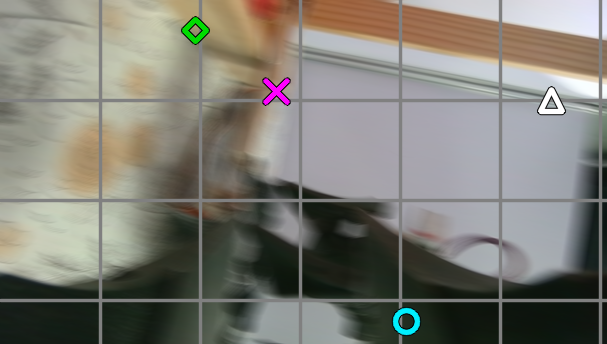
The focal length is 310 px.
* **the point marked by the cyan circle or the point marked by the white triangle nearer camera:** point marked by the cyan circle
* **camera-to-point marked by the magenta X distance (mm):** 389
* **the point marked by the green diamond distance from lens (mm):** 224
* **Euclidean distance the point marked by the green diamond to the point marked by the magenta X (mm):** 171
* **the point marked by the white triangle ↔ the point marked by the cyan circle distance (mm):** 1169
